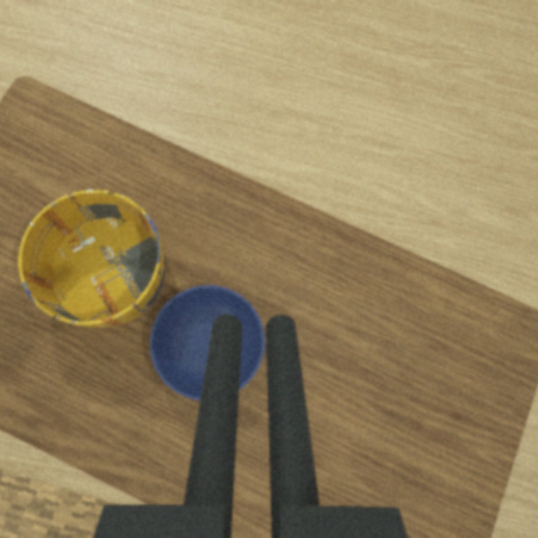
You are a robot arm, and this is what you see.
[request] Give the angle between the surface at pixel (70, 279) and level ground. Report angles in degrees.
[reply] 0 deg
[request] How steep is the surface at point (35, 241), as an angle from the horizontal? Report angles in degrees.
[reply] 88 deg
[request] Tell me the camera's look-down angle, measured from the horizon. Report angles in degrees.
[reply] 76 deg
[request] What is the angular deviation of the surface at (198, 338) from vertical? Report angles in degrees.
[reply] 90 deg
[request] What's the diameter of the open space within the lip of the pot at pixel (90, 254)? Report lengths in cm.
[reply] 13 cm
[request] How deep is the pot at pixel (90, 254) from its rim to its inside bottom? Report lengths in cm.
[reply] 6 cm
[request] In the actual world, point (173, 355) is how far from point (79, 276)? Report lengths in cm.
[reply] 13 cm
